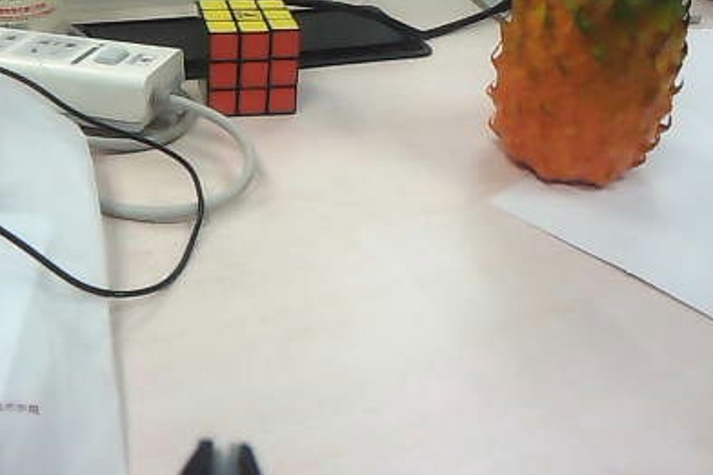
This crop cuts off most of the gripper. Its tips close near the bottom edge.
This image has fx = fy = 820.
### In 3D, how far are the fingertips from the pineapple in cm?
roughly 37.2 centimeters

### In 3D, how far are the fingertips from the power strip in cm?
roughly 40.4 centimeters

